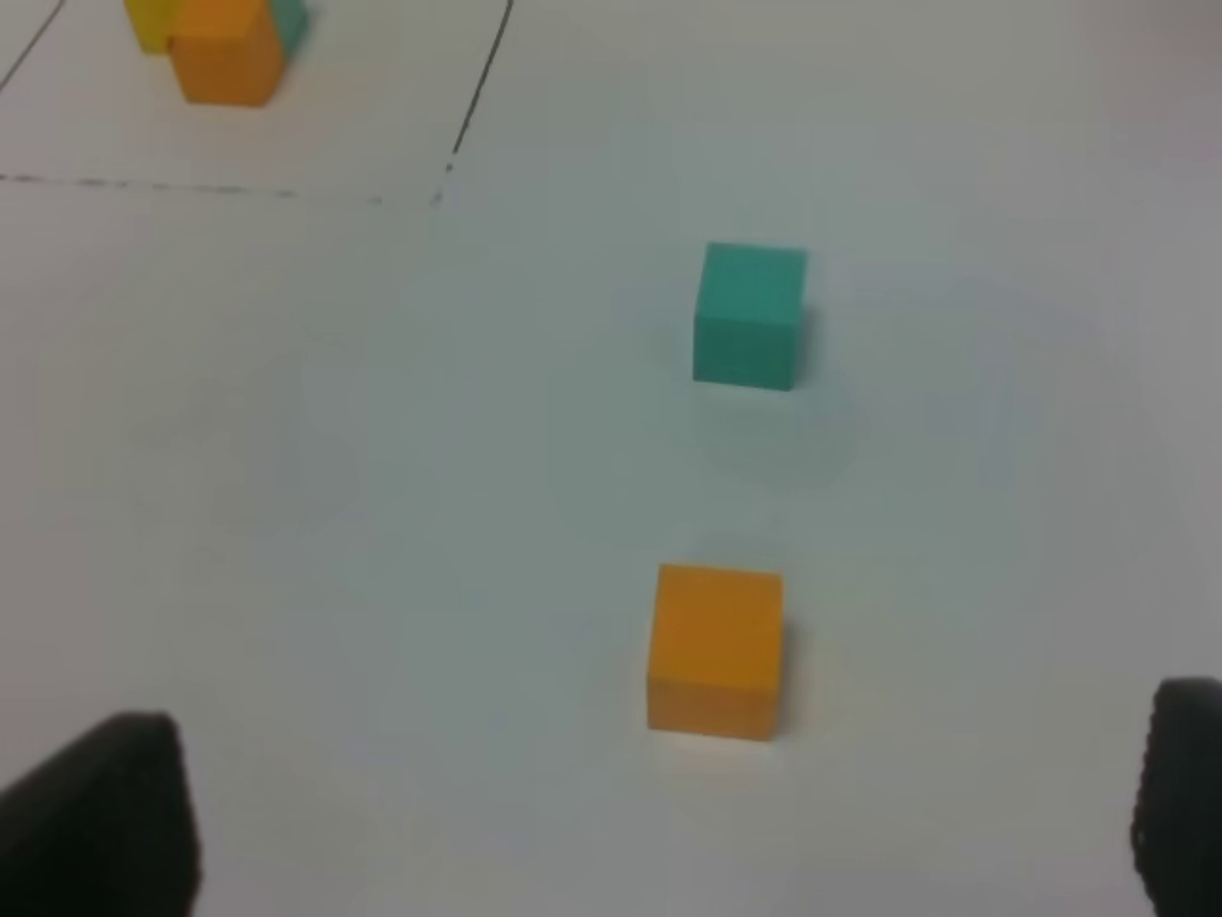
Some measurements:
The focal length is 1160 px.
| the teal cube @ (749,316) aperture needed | 4.1 centimeters. |
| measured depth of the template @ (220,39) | 55.6 centimeters. |
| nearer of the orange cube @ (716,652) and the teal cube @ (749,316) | The orange cube. |
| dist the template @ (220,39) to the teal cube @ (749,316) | 30.1 centimeters. |
